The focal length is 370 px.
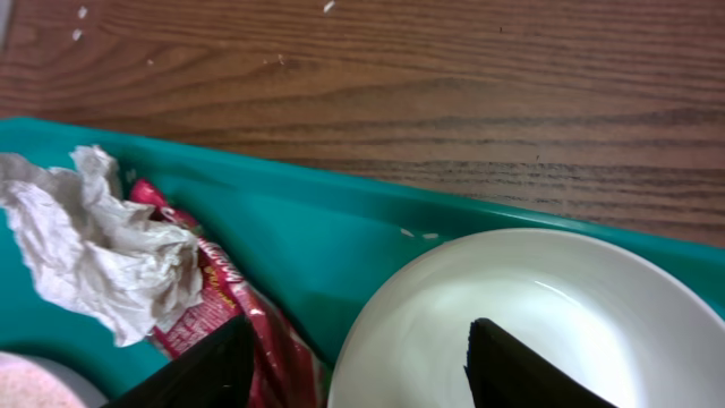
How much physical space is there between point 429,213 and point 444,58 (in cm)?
7.8

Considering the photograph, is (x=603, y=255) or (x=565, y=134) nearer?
(x=603, y=255)

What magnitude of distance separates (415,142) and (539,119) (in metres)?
0.056

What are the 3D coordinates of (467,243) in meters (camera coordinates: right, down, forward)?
(0.034, 0.013, 0.115)

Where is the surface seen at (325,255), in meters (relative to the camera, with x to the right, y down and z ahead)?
(-0.016, 0.025, 0.171)

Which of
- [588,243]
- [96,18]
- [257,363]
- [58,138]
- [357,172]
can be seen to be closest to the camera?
[588,243]

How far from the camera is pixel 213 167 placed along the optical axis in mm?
178

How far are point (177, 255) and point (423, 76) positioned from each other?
136 millimetres

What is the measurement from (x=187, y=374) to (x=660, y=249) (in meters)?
0.154

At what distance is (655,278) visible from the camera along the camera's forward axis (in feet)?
0.338

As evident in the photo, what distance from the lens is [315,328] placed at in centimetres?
16.7

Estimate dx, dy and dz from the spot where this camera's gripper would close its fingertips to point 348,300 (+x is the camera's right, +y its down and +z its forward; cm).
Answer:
(-0.5, 0.9, 7.1)

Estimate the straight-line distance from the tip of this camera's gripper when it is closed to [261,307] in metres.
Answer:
0.068

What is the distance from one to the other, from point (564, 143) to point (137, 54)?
0.777 ft

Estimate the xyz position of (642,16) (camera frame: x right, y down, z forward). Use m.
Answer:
(0.125, -0.082, 0.160)

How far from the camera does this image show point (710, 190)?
0.478 feet

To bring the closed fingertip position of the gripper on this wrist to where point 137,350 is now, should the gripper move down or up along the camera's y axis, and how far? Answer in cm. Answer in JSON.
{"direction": "down", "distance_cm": 4.0}

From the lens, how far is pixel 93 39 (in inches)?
8.88

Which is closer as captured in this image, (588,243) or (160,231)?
(588,243)

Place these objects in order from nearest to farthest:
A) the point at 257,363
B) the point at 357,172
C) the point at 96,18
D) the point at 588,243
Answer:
the point at 588,243
the point at 257,363
the point at 357,172
the point at 96,18

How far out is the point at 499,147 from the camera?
0.165 metres

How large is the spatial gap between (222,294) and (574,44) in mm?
193

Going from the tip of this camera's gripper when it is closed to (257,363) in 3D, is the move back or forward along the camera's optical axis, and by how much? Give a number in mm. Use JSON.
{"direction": "forward", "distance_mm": 48}

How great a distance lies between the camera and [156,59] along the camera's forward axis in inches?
8.38

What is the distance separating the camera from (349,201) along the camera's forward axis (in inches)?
6.49

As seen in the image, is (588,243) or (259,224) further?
(259,224)

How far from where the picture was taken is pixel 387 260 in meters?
0.164
